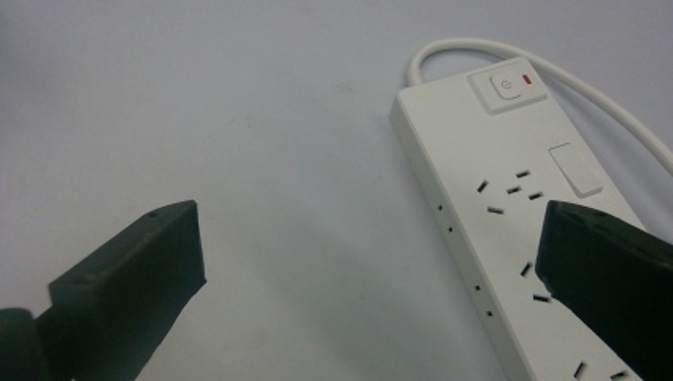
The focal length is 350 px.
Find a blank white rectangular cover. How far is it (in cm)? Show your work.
Position in the image: (575, 169)
Edge pixels: (560, 144), (592, 193)
Size in the image = √((592 − 560)² + (193 − 144)²) = 59 px
Physical size ≈ 2.9 cm
Depth = focal length × physical size / size in the image = 350 × 2.9 / 59 = 17.2 cm
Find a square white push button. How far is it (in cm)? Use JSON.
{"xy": [505, 86], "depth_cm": 19.3}
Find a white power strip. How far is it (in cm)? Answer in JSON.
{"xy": [508, 207], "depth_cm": 16.8}
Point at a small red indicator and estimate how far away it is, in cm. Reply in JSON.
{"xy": [526, 78], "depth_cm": 19.6}
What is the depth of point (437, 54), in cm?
23.5
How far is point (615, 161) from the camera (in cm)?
20.4
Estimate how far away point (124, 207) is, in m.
0.194
